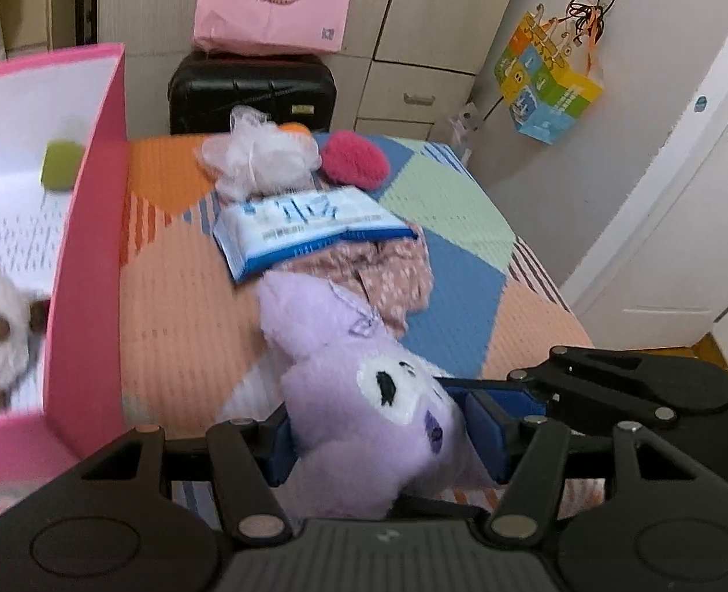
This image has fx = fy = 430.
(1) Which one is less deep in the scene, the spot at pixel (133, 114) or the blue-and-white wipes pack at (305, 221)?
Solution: The blue-and-white wipes pack at (305, 221).
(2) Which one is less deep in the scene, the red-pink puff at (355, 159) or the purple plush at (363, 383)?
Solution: The purple plush.
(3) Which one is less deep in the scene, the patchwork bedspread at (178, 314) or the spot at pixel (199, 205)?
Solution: The patchwork bedspread at (178, 314).
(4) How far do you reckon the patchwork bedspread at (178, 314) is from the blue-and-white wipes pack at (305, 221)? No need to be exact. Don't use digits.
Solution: Ten centimetres.
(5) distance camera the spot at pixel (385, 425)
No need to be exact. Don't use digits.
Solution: Twelve centimetres.
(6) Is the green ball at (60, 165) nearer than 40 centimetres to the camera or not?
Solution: Yes.
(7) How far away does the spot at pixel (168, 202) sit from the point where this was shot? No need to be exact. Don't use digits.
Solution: Thirty centimetres.
